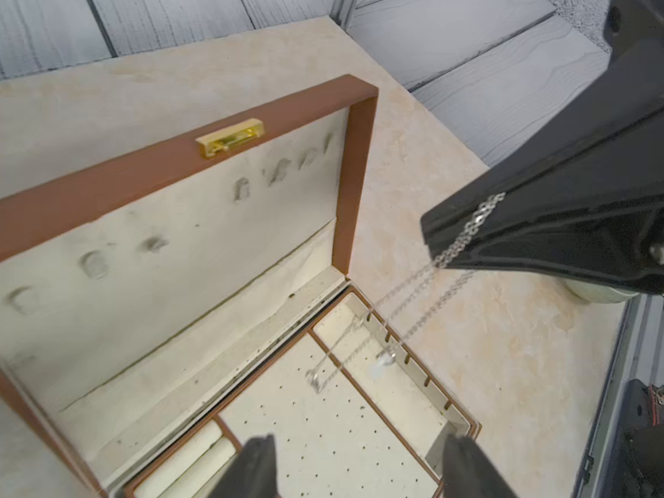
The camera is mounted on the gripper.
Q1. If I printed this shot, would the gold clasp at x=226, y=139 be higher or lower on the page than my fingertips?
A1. In the shot, the gold clasp at x=226, y=139 appears higher than the fingertips.

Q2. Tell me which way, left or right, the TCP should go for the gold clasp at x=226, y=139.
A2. Left!

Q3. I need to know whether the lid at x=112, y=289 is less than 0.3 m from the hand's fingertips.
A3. Yes

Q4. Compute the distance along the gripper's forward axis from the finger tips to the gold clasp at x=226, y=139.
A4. That'd be 111 mm.

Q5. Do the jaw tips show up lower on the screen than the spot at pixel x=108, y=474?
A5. No.

